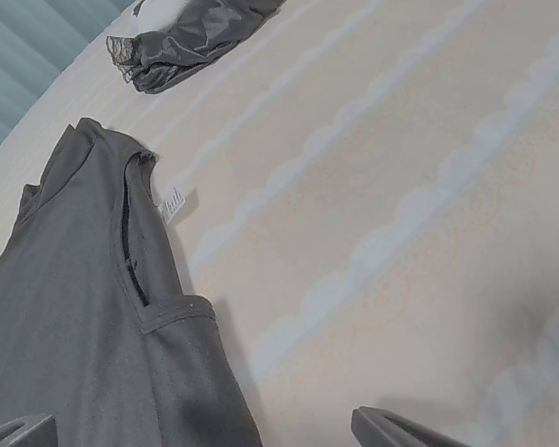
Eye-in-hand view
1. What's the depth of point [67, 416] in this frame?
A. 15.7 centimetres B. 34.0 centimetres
A. 15.7 centimetres
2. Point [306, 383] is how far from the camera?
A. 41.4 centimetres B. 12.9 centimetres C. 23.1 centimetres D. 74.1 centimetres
B. 12.9 centimetres
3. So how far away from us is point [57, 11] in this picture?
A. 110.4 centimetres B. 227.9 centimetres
A. 110.4 centimetres
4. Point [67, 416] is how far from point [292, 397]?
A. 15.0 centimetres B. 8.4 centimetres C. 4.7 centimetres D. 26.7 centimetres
A. 15.0 centimetres
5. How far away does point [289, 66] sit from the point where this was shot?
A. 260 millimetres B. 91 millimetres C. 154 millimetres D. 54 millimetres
A. 260 millimetres
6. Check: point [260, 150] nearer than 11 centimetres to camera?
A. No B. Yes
A. No
